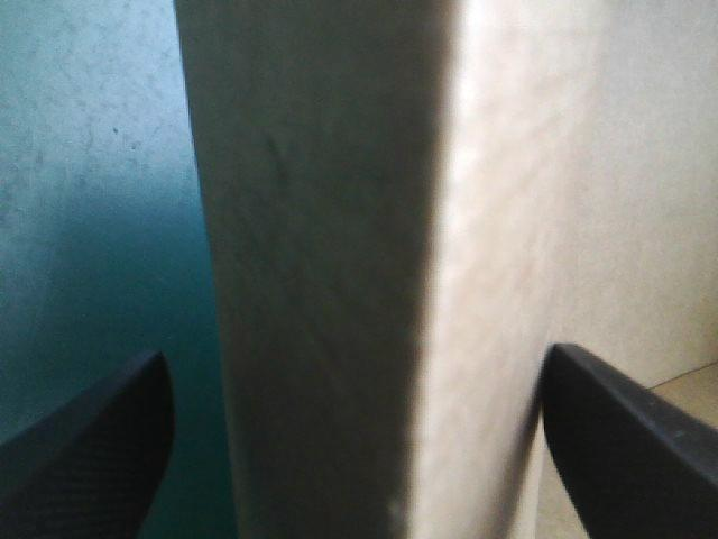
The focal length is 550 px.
> What depth would a depth sensor at the camera report for the surface at (346, 243) in inches? Format: JSON
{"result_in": 2.6}
> What depth would a depth sensor at the camera report for the raised wall at (324, 226) in inches? Format: JSON
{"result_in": 2.7}
> What depth would a depth sensor at the camera report for the surface at (643, 407) in inches? Format: JSON
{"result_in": 3.5}
> What depth would a depth sensor at the camera report for the surface at (443, 365) in inches? Format: JSON
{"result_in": 2.5}
> What depth would a depth sensor at the camera report for the surface at (222, 467) in inches? Format: JSON
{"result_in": 10.5}
> What depth would a depth sensor at the camera report for the surface at (296, 142) in inches? Format: JSON
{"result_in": 2.7}
> How far away from the viewer does the surface at (347, 210) sit in inches? Format: JSON
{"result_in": 2.5}
